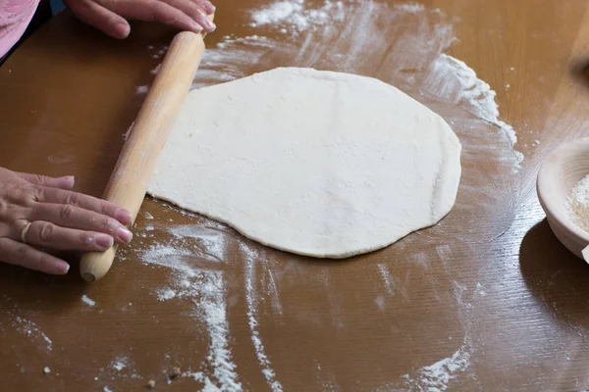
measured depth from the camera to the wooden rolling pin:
34.9 inches
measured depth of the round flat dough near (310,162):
36.3 inches
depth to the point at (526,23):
45.2 inches
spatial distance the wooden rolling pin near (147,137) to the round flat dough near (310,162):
6.5 inches
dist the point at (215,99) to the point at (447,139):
9.9 inches
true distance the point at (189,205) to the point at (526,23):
20.7 inches
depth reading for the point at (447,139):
37.9 inches
